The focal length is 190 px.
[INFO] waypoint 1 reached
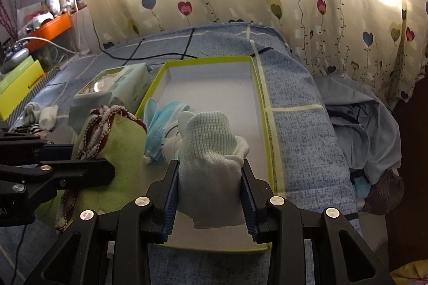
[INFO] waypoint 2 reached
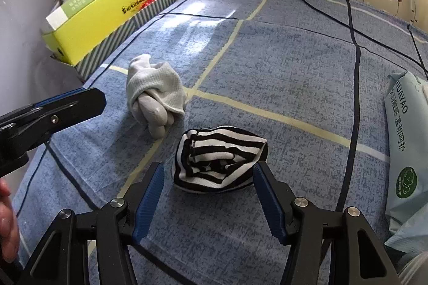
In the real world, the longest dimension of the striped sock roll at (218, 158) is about 7.0 cm.
